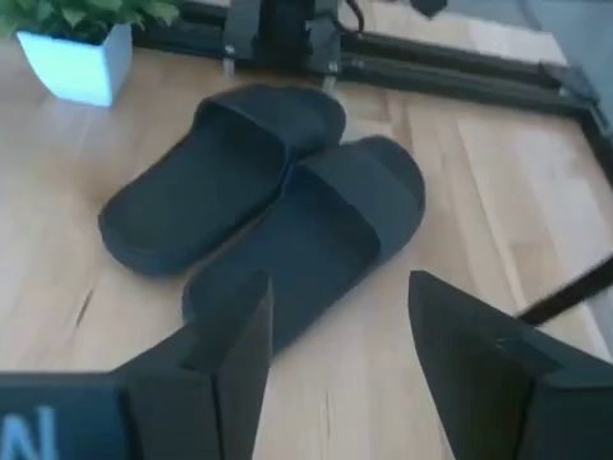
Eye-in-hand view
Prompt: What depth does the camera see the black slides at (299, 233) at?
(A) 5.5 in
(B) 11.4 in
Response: B

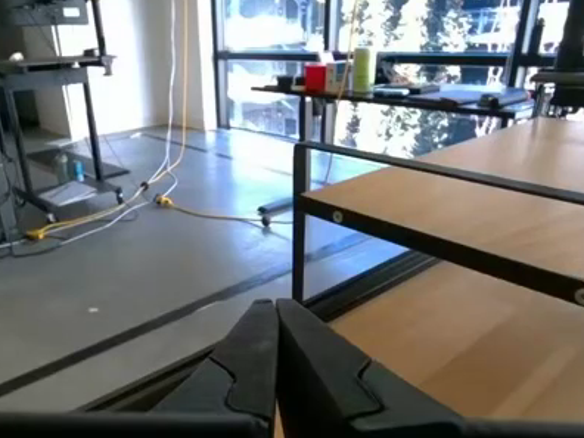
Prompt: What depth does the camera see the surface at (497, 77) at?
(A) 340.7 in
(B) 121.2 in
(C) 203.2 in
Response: B

